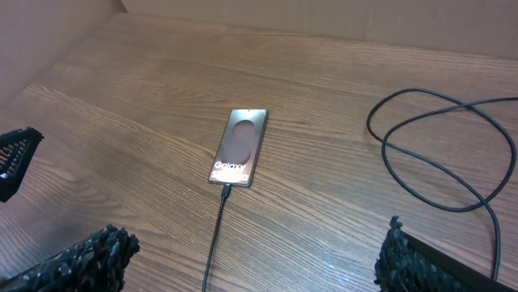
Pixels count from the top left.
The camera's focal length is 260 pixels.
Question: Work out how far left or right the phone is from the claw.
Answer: left: 0.040 m

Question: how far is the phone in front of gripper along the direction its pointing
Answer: roughly 0.335 m

